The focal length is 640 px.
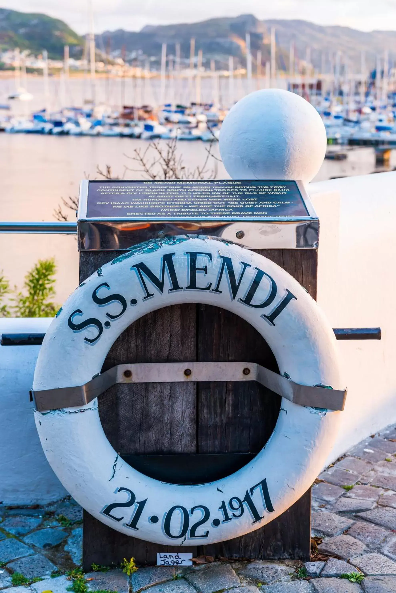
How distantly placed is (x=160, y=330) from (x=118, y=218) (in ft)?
1.21

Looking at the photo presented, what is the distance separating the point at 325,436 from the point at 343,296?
0.95 m

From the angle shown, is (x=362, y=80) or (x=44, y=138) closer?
(x=44, y=138)

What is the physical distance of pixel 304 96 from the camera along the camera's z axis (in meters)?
60.6

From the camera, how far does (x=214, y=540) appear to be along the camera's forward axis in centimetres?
194

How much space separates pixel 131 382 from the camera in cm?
201

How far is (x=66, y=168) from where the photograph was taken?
34156 millimetres

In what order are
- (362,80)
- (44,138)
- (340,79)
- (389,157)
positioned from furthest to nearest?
(340,79) > (362,80) > (44,138) > (389,157)

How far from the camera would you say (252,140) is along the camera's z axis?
2.30m

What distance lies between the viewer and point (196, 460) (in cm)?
206

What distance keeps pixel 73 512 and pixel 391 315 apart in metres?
1.77

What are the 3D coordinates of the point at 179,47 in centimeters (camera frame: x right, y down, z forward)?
(-196, -2608, 6706)

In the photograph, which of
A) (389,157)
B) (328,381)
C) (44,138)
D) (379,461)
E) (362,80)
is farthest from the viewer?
(362,80)

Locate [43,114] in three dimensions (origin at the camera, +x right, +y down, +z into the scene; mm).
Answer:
(-15417, -18174, 63719)

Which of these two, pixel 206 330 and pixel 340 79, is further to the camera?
pixel 340 79

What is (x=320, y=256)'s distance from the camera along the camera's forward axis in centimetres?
248

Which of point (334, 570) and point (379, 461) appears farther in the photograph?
point (379, 461)

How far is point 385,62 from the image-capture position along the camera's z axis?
6088cm

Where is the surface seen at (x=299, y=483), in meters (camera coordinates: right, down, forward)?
(0.31, 0.57, 1.94)

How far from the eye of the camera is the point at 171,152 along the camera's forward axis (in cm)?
609

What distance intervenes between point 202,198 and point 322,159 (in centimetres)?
59

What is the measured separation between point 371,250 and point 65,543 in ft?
5.91

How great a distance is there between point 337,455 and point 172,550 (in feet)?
3.71
